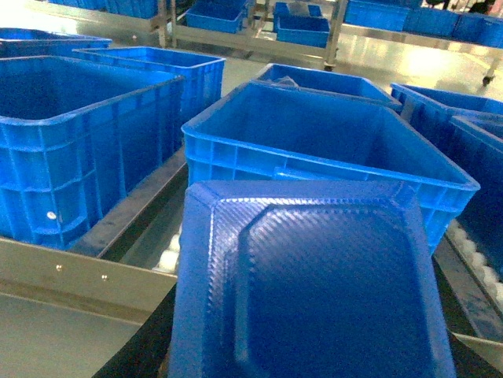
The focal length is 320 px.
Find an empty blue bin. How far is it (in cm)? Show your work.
Position in the image: (236, 161)
Edges: (194, 118), (470, 196)
Apparent size = √((470 - 194)² + (196 - 118)²) = 287 px
Actual size ≈ 31.4 cm
Depth = focal length · actual size / apparent size = 320 · 31.4 / 287 = 35.0 cm
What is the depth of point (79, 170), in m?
0.38
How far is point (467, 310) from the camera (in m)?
0.37
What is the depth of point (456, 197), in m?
0.33
